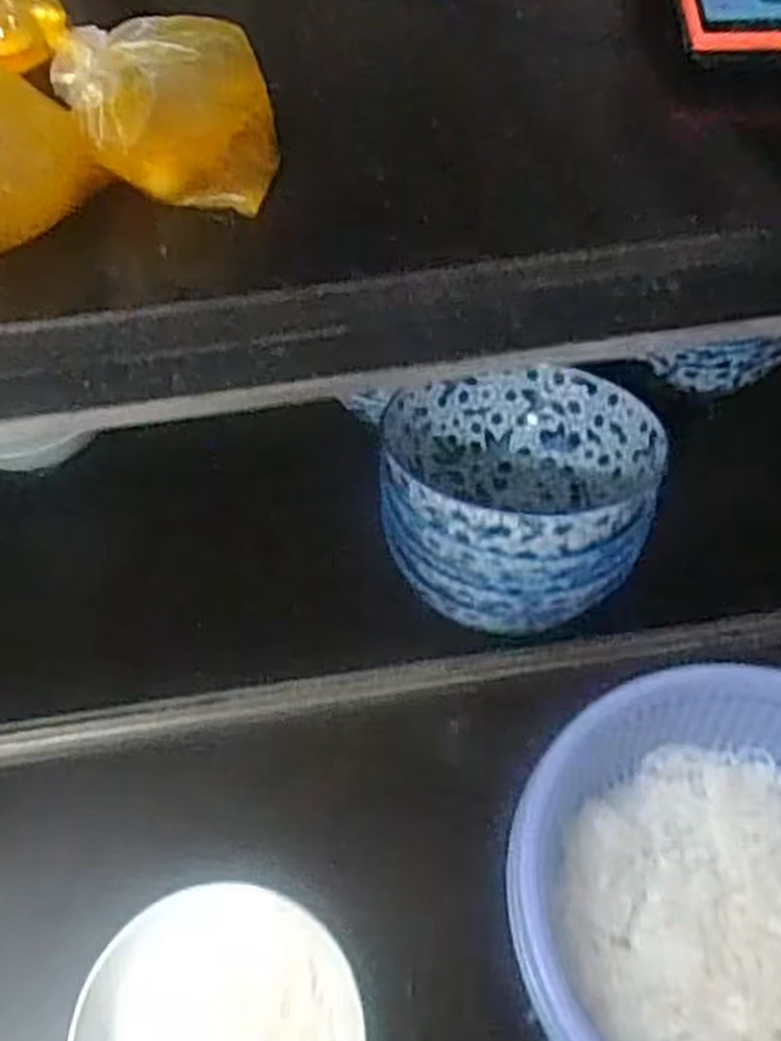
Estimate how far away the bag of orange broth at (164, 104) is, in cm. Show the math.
Edges: (53, 92), (268, 92)
Real size ≈ 10.7 cm
Apparent size = 268 - 53 = 215 px
Focal length ≈ 920 px
Distance = focal length × real size / apparent size = 920 × 10.7 / 215 = 45.8 cm
